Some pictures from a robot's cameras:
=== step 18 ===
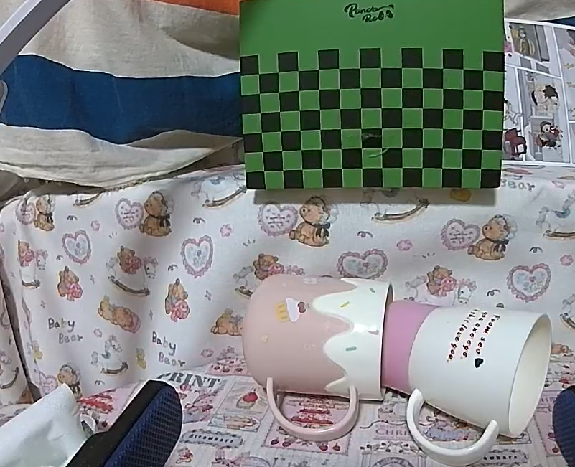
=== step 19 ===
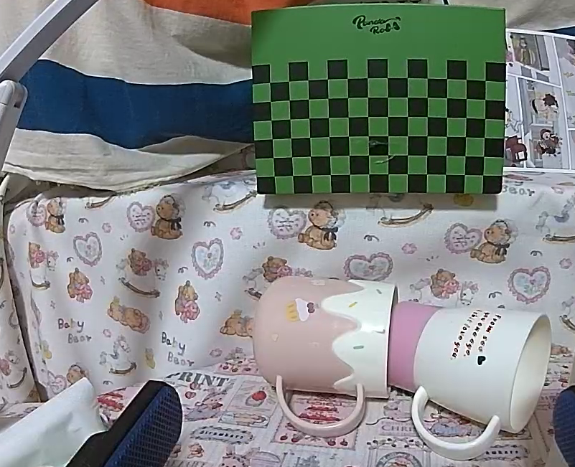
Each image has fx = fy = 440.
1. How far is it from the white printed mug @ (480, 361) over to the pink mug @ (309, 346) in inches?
Around 4 inches.
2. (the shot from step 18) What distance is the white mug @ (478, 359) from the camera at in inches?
Around 9 inches.
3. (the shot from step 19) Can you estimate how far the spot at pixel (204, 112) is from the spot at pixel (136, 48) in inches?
Around 3 inches.
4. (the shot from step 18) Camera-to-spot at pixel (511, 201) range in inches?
Around 11 inches.
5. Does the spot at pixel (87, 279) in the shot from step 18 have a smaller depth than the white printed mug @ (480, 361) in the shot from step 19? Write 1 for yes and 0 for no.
0
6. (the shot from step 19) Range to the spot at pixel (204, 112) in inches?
Around 15 inches.
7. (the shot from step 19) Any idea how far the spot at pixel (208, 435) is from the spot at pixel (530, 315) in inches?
Around 9 inches.
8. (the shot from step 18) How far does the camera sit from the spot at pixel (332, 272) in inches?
Around 13 inches.
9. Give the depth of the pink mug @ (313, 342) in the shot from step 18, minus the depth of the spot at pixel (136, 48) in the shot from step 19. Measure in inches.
-3 inches.
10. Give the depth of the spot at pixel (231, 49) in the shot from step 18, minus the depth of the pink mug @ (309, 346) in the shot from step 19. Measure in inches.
3 inches.
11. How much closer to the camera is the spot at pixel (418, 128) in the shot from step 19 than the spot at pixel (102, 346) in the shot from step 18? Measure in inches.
5 inches.
